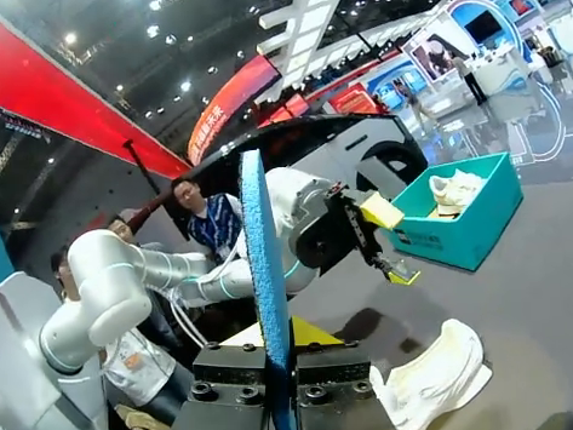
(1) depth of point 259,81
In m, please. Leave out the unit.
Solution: 5.938
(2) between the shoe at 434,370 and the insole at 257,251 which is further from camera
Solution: shoe
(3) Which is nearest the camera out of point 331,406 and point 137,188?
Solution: point 331,406
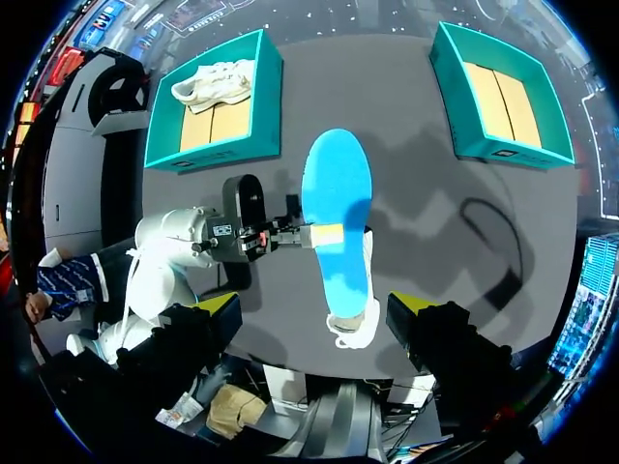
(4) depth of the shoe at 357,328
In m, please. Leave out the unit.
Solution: 0.291
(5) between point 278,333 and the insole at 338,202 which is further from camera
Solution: point 278,333
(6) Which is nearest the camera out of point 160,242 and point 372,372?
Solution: point 160,242
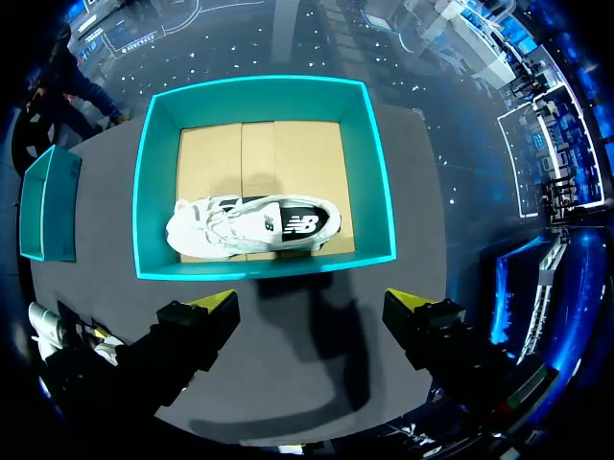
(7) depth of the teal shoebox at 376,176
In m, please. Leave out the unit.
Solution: 0.292
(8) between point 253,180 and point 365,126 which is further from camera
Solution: point 253,180
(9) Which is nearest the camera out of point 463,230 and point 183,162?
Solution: point 183,162
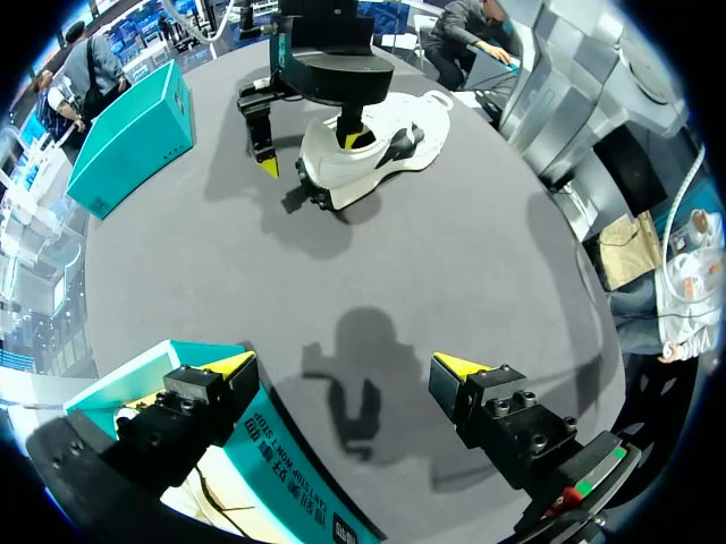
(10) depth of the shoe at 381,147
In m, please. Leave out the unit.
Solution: 0.264
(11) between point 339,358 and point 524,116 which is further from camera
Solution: point 524,116
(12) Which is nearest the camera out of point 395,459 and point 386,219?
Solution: point 395,459
